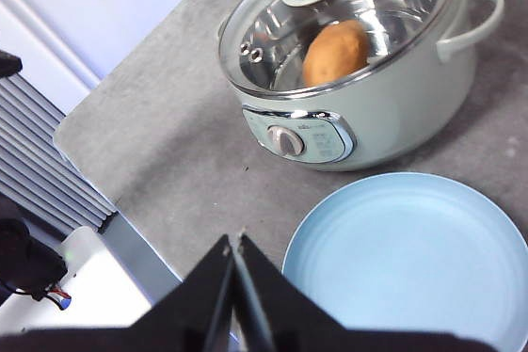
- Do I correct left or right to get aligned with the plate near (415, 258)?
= right
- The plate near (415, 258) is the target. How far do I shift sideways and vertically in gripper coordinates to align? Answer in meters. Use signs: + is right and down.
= 0.158, 0.139
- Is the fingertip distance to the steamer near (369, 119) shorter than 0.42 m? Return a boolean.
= True
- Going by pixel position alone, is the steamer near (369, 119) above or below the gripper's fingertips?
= Above
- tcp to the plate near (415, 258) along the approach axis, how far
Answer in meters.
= 0.200
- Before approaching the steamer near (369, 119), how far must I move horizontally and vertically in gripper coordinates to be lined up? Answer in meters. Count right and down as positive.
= 0.120, 0.027
